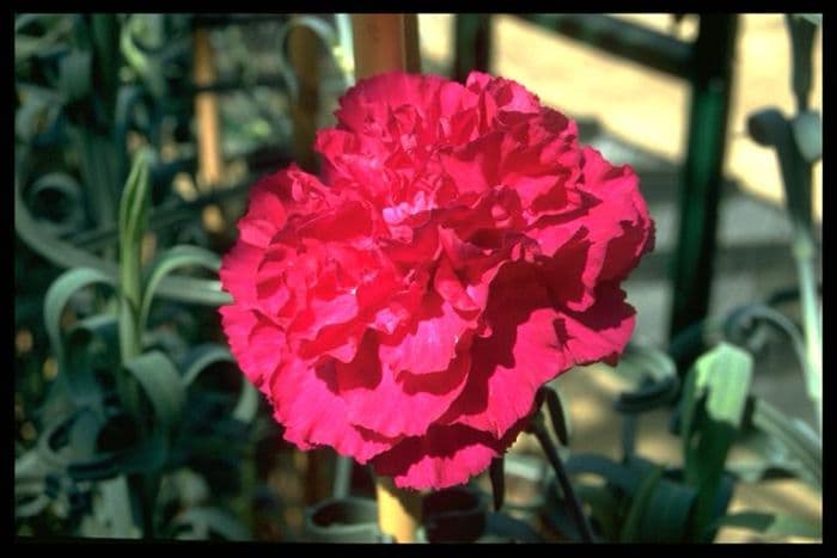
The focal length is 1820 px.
**Question:** Range to the green leaf at x=133, y=253? Reply in plain English.
**Answer:** Measured from the camera, the green leaf at x=133, y=253 is 0.418 m away.

**Question:** Give me the range from the camera to the pink carnation bloom. Reply in plain English.
**Answer:** From the viewpoint of this photo, the pink carnation bloom is 0.336 m away.

**Question:** So how far away from us is the wooden stake at x=377, y=60 in this picture? Reply in plain English.
**Answer:** The camera depth at the wooden stake at x=377, y=60 is 0.378 m.

**Question:** Does the surface at x=306, y=425 lie beyond 0.6 m of the camera? Return a boolean.
**Answer:** false

**Question:** what depth is the surface at x=503, y=167 at
Reply in plain English.
**Answer:** The distance from the camera to the surface at x=503, y=167 is 0.337 m.

**Question:** What is the depth value of the surface at x=336, y=275? Reply in plain English.
**Answer:** The camera's distance to the surface at x=336, y=275 comes out to 0.336 m.

**Question:** What is the distance between the camera and the surface at x=246, y=293? Reply in plain English.
**Answer:** The camera sees the surface at x=246, y=293 at a depth of 0.347 m.

